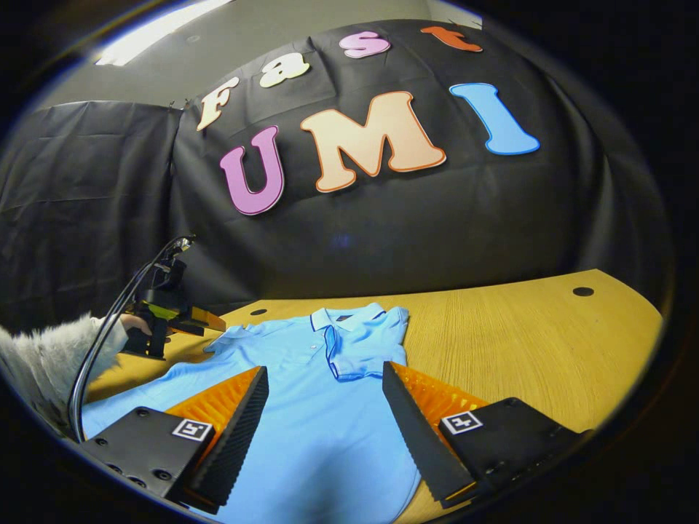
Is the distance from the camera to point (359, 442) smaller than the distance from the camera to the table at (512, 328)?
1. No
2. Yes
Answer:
2.
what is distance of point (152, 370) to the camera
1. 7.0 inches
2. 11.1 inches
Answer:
2.
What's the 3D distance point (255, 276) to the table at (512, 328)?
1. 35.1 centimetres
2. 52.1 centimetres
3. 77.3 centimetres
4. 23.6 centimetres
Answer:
3.
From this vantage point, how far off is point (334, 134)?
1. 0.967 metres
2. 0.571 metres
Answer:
2.
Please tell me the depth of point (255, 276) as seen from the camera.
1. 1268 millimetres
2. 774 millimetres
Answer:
2.
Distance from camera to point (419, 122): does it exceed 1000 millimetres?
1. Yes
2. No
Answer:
2.
